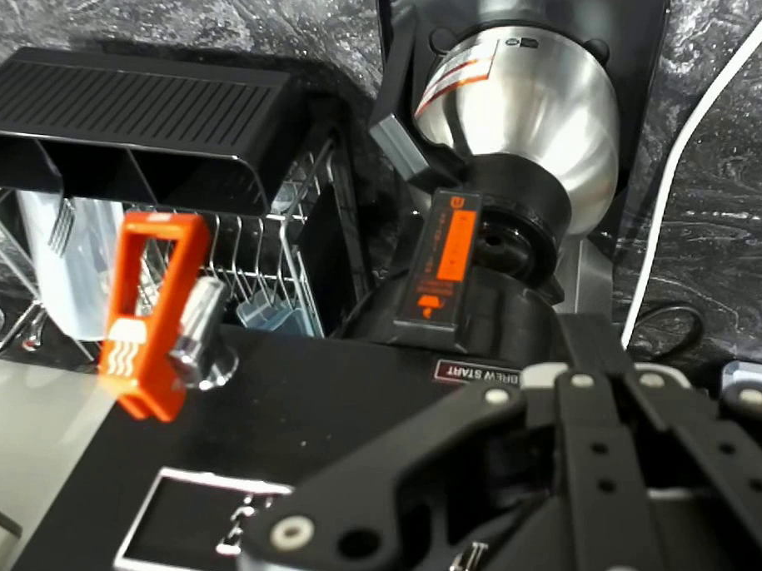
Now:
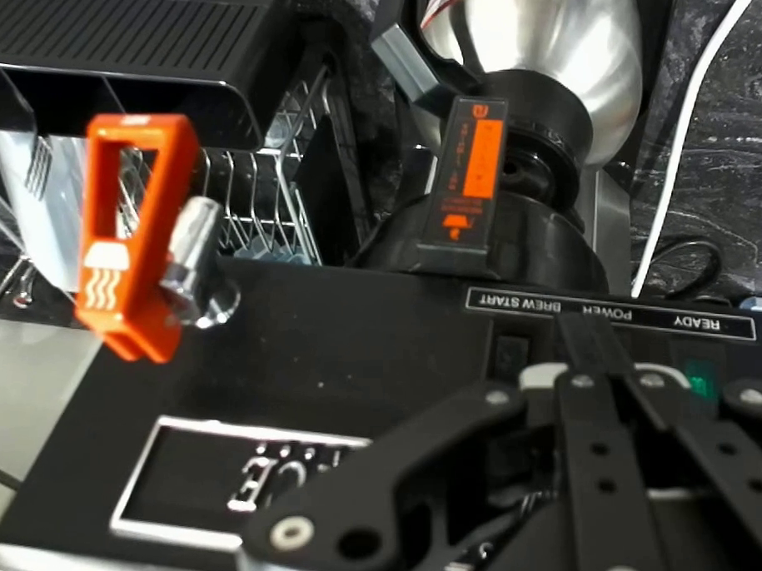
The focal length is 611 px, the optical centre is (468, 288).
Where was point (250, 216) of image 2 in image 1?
[254, 272]
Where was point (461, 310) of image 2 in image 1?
[430, 380]
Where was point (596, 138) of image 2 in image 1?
[575, 213]
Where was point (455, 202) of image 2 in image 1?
[429, 284]
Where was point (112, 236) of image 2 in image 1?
[133, 314]
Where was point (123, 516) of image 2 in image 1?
[125, 556]
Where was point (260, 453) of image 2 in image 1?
[246, 503]
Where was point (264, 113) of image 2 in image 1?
[271, 183]
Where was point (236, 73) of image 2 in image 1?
[247, 148]
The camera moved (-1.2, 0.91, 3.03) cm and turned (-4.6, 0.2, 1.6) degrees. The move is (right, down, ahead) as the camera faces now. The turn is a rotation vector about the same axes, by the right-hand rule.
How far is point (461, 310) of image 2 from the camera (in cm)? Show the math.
Same point in image 1: (430, 380)
Lens distortion: small
Corrected for the turn = (430, 380) rotated by (4.6, -0.2, -1.6) degrees = (430, 331)
Parallax in x = 430 − 461 = -31 px
Pixels from centre = 430 − 468 = -38 px
Depth = (focal length × move right − pixels from centre × move ahead) ÷ parallax = (611 × (-1.2) − (-38) × 3.03) ÷ (-31) = (-733.2 − (-115.14)) ÷ (-31) = -618.06 ÷ (-31) = 19.9 cm
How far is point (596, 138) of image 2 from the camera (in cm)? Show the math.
Same point in image 1: (575, 213)
Lens distortion: small
Corrected for the turn = (575, 213) rotated by (4.6, -0.2, -1.6) degrees = (571, 160)
Parallax in x = 571 − 596 = -25 px
Pixels from centre = 571 − 468 = 103 px
Depth = (focal length × move right − pixels from centre × move ahead) ÷ parallax = (611 × (-1.2) − 103 × 3.03) ÷ (-25) = (-733.2 − 312.09) ÷ (-25) = -1045.29 ÷ (-25) = 41.8 cm
